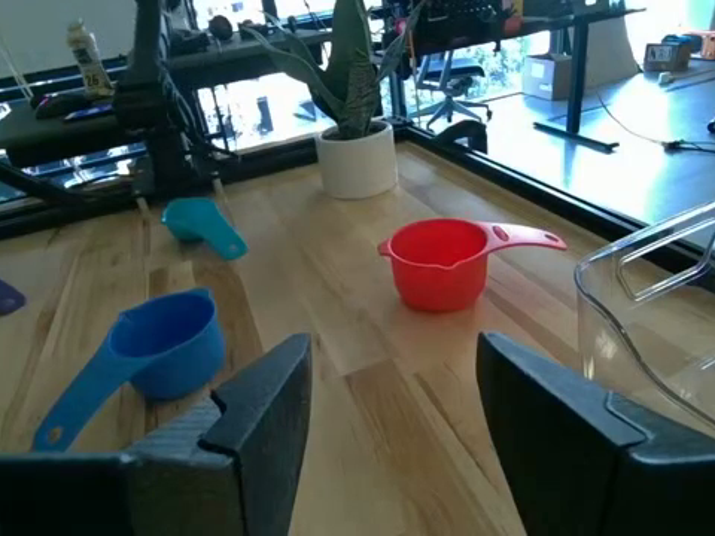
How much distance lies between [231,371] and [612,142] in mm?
3417

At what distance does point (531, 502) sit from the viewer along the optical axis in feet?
0.27

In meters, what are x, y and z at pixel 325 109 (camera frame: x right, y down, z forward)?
(-0.038, -0.188, 0.573)

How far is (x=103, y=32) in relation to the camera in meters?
2.82

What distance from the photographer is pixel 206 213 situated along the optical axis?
0.55 m

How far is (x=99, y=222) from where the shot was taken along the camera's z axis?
25.92 inches

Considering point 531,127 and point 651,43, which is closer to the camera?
point 531,127

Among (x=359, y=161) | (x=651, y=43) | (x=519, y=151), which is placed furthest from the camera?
(x=651, y=43)

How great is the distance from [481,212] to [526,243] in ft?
0.53

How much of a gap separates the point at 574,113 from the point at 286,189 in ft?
10.94

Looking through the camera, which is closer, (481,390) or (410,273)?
(481,390)

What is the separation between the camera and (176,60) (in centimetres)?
73.2

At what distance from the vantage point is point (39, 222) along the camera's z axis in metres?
0.66

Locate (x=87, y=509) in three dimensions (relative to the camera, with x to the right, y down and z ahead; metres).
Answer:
(-0.020, 0.018, 0.035)

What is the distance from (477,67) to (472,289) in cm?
357.2

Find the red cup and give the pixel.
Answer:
[441, 267]

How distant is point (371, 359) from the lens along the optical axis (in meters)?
0.34

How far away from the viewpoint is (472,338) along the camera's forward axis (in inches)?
13.74
